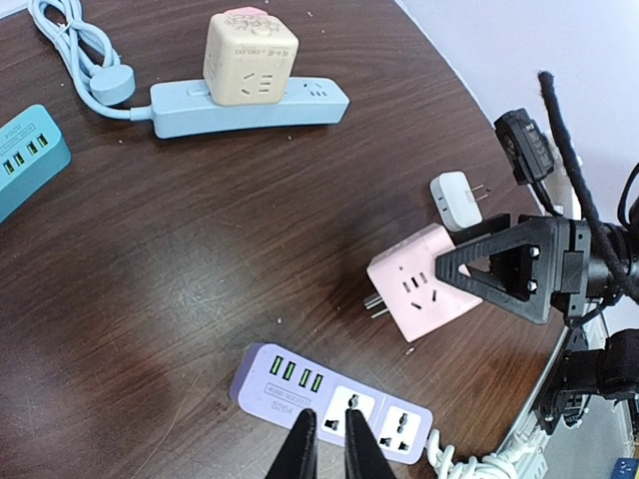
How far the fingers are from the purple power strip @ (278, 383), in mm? My estimate: 120 mm.
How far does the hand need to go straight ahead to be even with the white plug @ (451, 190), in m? Roughly 0.284 m.
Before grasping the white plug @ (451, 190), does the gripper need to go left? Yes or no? No
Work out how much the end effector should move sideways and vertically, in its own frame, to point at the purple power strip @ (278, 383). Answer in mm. Shift 34 mm left and 76 mm down.
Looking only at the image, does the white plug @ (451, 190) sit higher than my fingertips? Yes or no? Yes.
